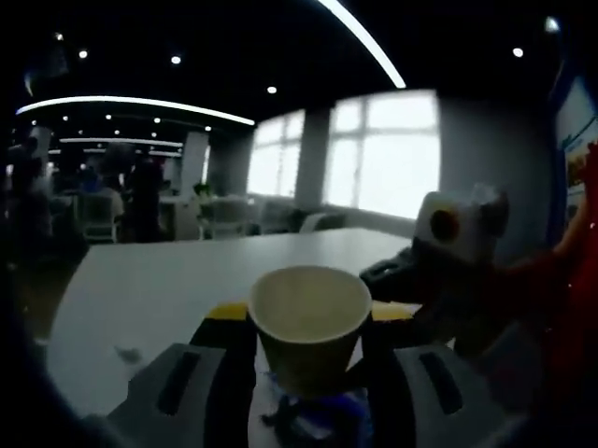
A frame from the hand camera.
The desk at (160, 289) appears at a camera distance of 0.452 metres.
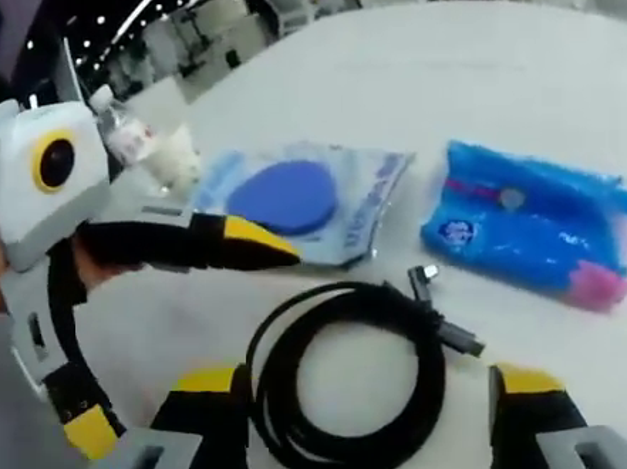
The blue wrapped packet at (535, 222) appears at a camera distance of 0.141 metres.
